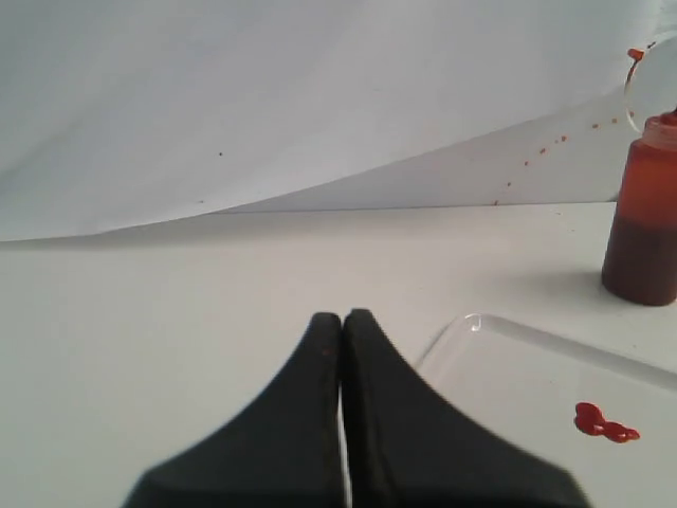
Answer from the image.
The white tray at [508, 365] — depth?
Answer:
approximately 414 mm
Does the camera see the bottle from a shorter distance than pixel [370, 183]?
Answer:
yes
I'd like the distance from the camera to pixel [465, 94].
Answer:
approximately 569 mm
